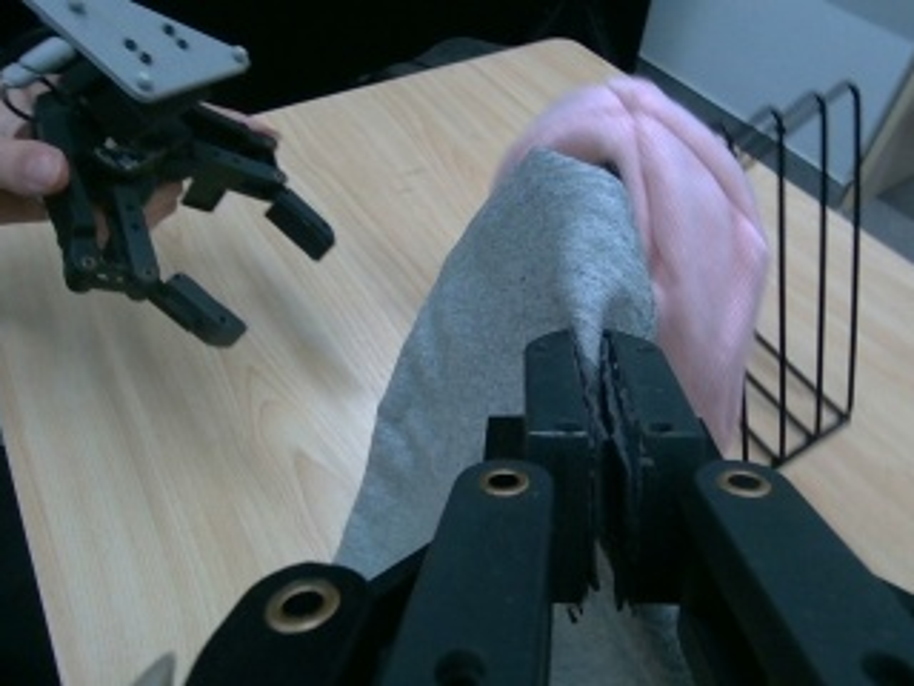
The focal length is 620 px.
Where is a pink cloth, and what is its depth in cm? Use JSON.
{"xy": [615, 124], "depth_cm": 23.5}
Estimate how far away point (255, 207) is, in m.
0.483
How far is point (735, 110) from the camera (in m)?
1.641
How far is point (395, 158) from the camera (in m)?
0.537
